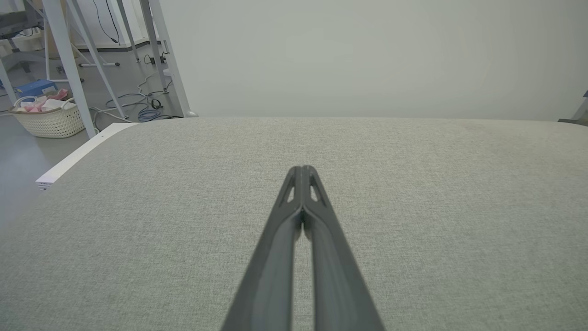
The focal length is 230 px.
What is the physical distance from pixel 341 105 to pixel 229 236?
53.2 centimetres

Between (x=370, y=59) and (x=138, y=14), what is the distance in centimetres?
286.2

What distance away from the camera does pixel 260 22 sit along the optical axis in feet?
1.78

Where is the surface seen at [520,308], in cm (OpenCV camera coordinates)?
(19.0, 12.5, 17.3)

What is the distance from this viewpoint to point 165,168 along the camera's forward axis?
313mm

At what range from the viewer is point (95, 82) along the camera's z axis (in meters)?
1.77

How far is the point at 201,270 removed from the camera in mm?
200

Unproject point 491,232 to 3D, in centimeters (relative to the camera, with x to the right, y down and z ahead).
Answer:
(20.8, 7.7, 22.6)

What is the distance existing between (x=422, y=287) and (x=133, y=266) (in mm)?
260

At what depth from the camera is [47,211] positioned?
10.20 inches

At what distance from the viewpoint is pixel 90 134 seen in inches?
38.84

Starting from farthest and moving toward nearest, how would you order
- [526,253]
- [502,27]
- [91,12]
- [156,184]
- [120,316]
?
1. [91,12]
2. [502,27]
3. [156,184]
4. [526,253]
5. [120,316]

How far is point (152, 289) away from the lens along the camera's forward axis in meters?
0.19

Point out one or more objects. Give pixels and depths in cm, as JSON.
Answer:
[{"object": "laundry basket", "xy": [43, 116], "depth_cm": 98.7}]

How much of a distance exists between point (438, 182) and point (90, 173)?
48.4cm

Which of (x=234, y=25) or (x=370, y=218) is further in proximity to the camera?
(x=234, y=25)

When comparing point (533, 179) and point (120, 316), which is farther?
point (533, 179)

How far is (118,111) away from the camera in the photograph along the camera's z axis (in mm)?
1310
